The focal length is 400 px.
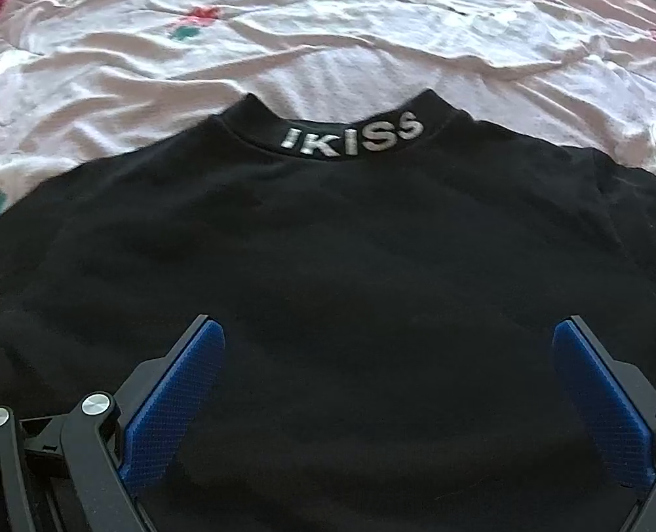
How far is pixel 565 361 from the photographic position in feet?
0.326

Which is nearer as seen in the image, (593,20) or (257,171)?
(257,171)

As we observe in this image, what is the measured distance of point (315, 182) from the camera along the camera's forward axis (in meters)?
0.245

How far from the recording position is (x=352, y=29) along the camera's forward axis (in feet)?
1.115

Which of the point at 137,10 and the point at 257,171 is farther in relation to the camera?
the point at 137,10

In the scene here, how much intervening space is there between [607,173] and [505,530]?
24.0 cm

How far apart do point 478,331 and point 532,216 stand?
3.36 inches

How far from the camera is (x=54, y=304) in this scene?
7.94 inches

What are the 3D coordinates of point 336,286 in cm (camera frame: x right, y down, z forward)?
(0.4, 1.1, 21.1)

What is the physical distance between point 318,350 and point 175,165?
154 millimetres

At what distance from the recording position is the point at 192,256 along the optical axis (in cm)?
22.4

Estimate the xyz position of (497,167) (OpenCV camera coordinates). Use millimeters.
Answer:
(110, -63, 241)

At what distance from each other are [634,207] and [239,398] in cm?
26.8

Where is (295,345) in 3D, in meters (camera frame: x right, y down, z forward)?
(-0.016, 0.040, 0.198)

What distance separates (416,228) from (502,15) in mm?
315

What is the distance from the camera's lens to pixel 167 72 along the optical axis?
1.039 ft

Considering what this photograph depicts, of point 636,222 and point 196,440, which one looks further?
point 636,222

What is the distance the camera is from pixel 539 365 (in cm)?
17.8

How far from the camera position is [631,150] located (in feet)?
0.791

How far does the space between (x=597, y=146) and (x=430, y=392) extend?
23.2cm

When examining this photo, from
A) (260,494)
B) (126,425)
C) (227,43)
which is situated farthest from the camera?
(227,43)

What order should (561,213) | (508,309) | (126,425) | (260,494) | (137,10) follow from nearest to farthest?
(126,425), (260,494), (508,309), (561,213), (137,10)

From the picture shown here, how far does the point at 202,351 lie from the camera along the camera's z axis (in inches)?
4.31
